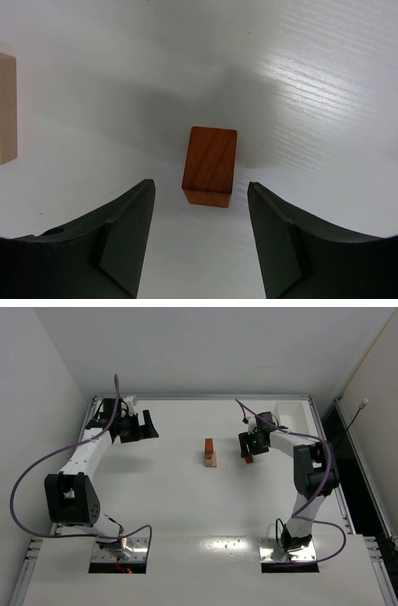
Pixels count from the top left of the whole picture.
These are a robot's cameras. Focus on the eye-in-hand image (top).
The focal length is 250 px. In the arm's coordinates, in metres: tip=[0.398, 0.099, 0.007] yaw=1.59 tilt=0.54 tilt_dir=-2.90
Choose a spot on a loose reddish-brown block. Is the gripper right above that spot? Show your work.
Loose reddish-brown block: pixel (210, 163)
Going straight down, the gripper lands at: (198, 188)
Error right in the picture ≈ 0.006 m
Error up in the picture ≈ 0.016 m
Picture right, in the arm's axes = (cos(yaw), sin(yaw)) = (cos(1.59), sin(1.59)) = (-0.019, 1.000)
Picture up, in the arm's axes = (-sin(yaw), cos(yaw)) = (-1.000, -0.019)
Move = error right × picture right + error up × picture up = 0.006 × (-0.019, 1.000) + 0.016 × (-1.000, -0.019) = (-0.016, 0.006) m
Goal = tip + move = (0.398, 0.099) + (-0.016, 0.006) = (0.382, 0.105) m
Distance to move = √((-0.016)² + 0.006²) = 0.017 m
Lined up (within 0.02 m)? 0.017 < 0.02, so yes
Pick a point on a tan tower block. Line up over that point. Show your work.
Tan tower block: pixel (5, 108)
Going straight down, the gripper lands at: (198, 188)
Error right in the picture ≈ -0.133 m
Error up in the picture ≈ 0.045 m
Picture right, in the arm's axes = (cos(yaw), sin(yaw)) = (cos(1.59), sin(1.59)) = (-0.019, 1.000)
Picture up, in the arm's axes = (-sin(yaw), cos(yaw)) = (-1.000, -0.019)
Move = error right × picture right + error up × picture up = -0.133 × (-0.019, 1.000) + 0.045 × (-1.000, -0.019) = (-0.042, -0.134) m
Goal = tip + move = (0.398, 0.099) + (-0.042, -0.134) = (0.356, -0.035) m
Distance to move = √((-0.042)² + (-0.134)²) = 0.140 m
Already lined up (within 0.02 m)? 0.140 ≥ 0.02, so no
